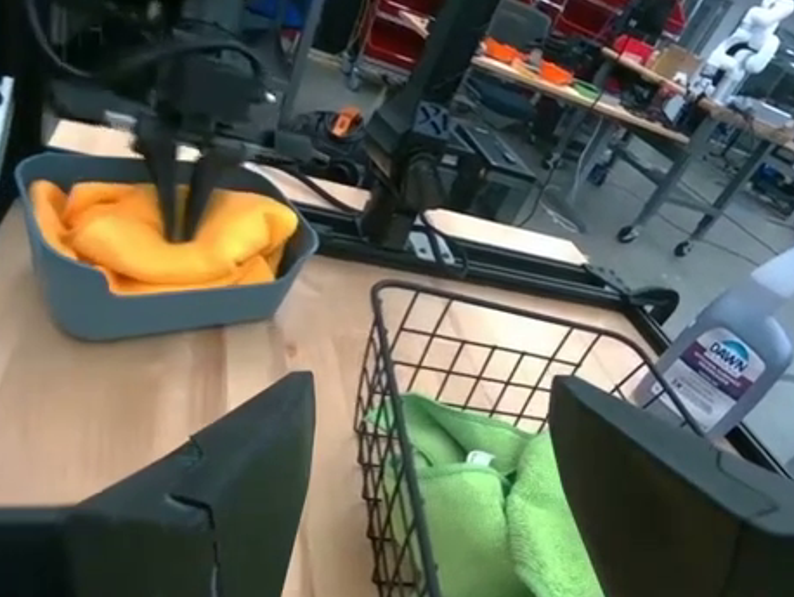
Measured from the fingertips in the gripper frame, the green towel at (x=555, y=570) lies 67 mm to the right, 149 mm down and 96 mm forward.
Along the gripper's pointing direction, the yellow towel at (x=99, y=223) lies ahead of the fingertips by 270 mm.
To reach the yellow towel at (x=99, y=223), the hand has to go left.
